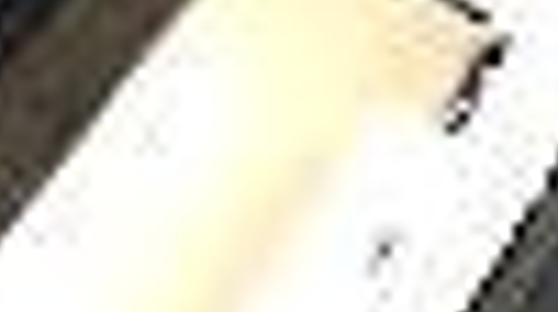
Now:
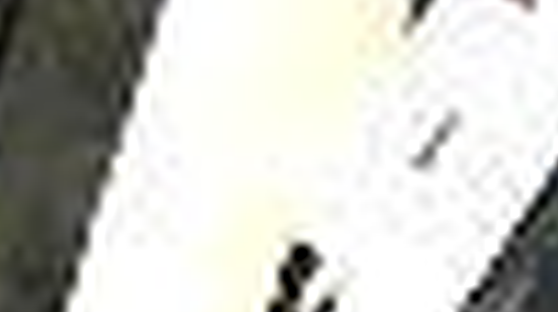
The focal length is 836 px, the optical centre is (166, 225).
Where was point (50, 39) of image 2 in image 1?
[53, 65]
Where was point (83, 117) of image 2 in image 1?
[61, 143]
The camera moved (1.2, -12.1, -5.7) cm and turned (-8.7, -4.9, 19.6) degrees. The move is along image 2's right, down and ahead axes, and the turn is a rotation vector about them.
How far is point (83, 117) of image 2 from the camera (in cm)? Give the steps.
In image 1: (61, 143)
Lens distortion: small
Corrected for the turn = (61, 143) rotated by (8.7, 4.9, -19.6) degrees = (87, 45)
Shift in y = 45 − 117 = -72 px
Pixels from centre = 45 − 225 = -180 px
Depth = (focal length × move down − pixels from centre × move ahead) ÷ shift = (836 × (-12.1) − (-180) × (-5.7)) ÷ (-72) = (-10115.6 − 1026) ÷ (-72) = -11141.6 ÷ (-72) = 154.7 cm
